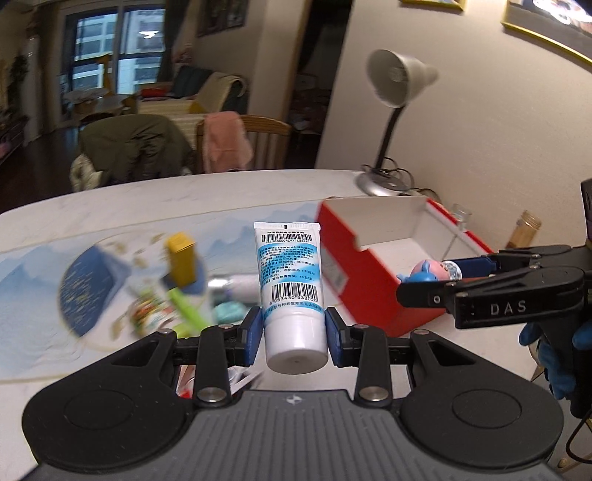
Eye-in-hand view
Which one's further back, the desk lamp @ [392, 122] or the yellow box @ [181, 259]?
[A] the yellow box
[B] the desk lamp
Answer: [B] the desk lamp
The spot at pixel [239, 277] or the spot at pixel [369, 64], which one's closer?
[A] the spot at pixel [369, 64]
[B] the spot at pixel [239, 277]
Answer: [B] the spot at pixel [239, 277]
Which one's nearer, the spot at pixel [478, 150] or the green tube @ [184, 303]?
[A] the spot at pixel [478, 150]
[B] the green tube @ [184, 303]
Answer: [B] the green tube @ [184, 303]
